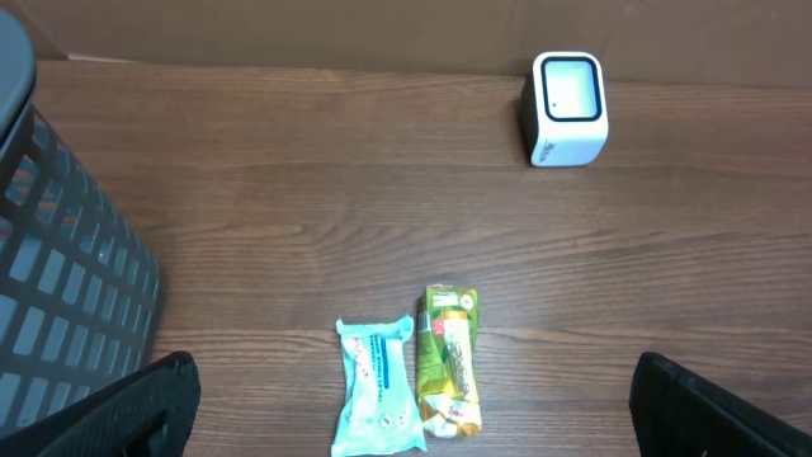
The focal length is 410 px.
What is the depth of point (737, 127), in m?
0.590
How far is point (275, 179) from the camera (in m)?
0.501
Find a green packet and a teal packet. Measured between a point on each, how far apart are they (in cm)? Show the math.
Green packet: at (449, 304), depth ~ 39.9 cm
Teal packet: at (378, 430), depth ~ 36.6 cm
Offset across the image ~ 12.6 cm
Depth offset = 39.9 - 36.6 = 3.3 cm
Distance = sqrt(offset across the image**2 + depth offset**2) = sqrt(12.6**2 + 3.3**2) = 13.0 cm
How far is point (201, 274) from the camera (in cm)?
44.4
